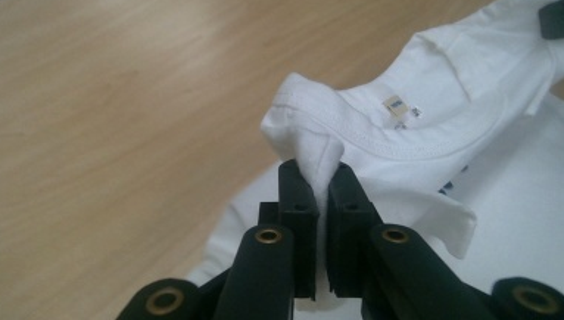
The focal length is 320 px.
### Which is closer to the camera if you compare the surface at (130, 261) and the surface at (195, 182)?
The surface at (130, 261).

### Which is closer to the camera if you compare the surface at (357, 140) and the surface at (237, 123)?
The surface at (357, 140).

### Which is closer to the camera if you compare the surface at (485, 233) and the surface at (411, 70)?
The surface at (411, 70).

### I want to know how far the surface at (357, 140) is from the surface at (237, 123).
Approximately 129mm.

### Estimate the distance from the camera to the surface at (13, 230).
Approximately 199mm.

